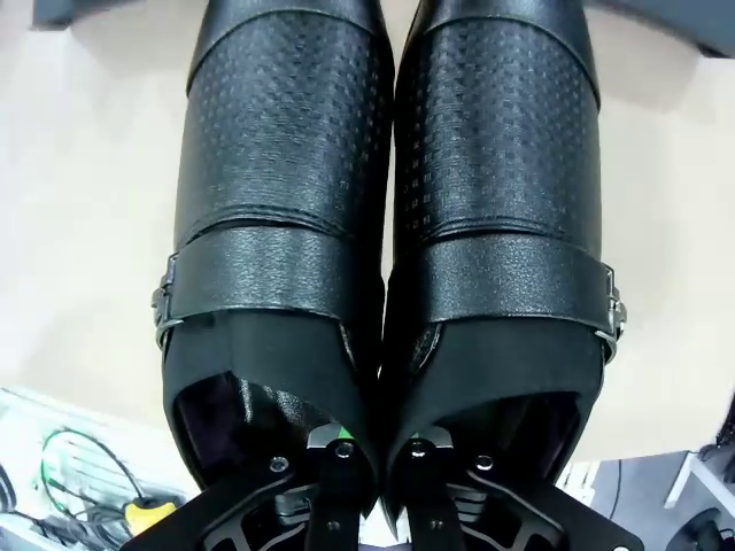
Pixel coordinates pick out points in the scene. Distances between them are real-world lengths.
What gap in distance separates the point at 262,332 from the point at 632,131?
1.011ft

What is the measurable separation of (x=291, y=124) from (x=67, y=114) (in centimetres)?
33.2

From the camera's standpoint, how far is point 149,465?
0.519 metres

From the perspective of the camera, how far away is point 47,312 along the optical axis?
33.4cm

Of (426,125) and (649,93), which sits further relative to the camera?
(649,93)

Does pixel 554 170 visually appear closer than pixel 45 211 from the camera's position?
Yes

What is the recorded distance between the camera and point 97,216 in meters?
0.308

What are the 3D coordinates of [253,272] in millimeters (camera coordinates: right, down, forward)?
(-29, -3, 104)

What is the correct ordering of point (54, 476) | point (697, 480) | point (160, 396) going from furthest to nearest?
point (697, 480) → point (54, 476) → point (160, 396)

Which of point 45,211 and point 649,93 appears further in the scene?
point 45,211

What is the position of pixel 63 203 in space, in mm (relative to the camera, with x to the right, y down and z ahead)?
(-282, -74, 308)

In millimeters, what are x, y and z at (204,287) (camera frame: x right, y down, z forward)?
(-44, 1, 107)

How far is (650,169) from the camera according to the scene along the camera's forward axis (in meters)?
0.266

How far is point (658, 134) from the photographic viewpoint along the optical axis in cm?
25.9

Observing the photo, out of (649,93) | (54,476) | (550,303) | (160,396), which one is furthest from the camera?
(54,476)

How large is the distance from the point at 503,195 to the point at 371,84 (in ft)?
0.177

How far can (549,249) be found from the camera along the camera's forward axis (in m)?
0.102

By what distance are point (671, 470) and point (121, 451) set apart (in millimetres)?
1718

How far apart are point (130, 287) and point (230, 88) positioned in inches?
10.69

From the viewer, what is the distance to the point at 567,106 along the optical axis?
10.8cm

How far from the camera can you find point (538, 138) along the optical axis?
0.106 meters

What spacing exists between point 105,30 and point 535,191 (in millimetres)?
384

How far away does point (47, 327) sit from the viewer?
0.337 meters
